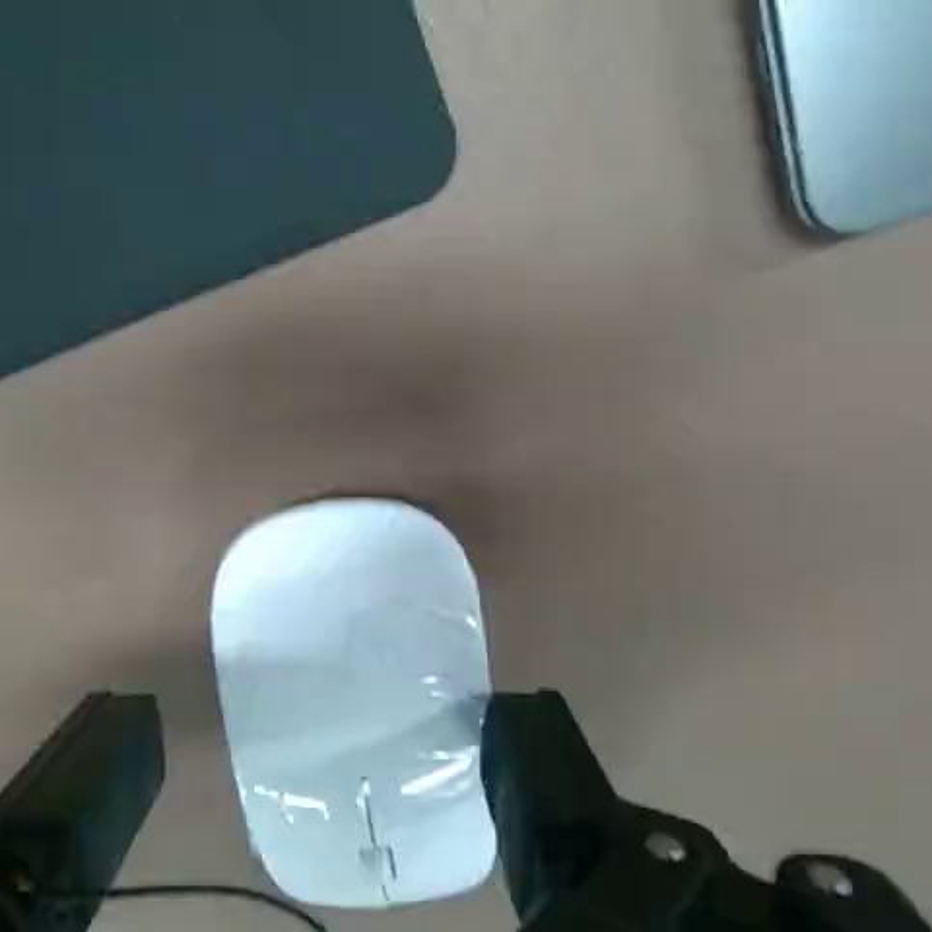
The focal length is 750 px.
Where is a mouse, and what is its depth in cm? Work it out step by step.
Position in the image: (346, 612)
Opposite edges: (223, 719), (491, 686)
Span in pixels = √((491 - 223)² + (719 - 686)²) = 270 px
Real span ≈ 5.9 cm
Distance = focal length × real span / span in pixels = 750 × 5.9 / 270 = 16.4 cm
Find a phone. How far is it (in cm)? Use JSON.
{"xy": [878, 88], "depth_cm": 13.0}
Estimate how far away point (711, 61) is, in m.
0.136
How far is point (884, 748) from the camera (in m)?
0.183
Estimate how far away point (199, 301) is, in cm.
15.2
